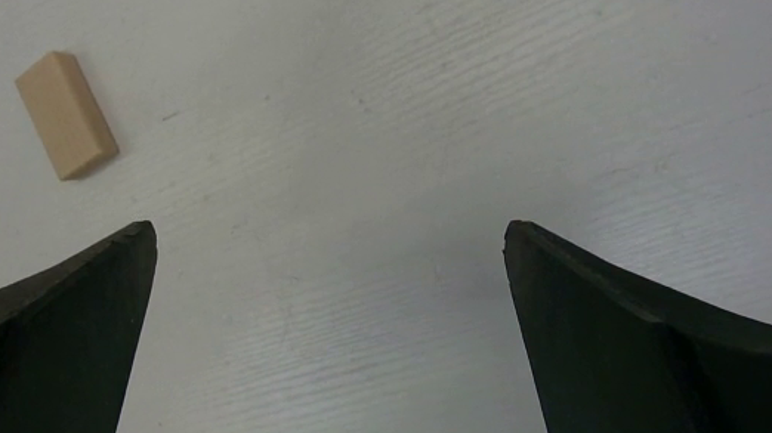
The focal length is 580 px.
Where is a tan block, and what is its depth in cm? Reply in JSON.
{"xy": [62, 107], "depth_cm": 28.1}
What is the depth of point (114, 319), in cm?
12.2
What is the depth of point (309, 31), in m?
0.254
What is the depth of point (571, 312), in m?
0.109
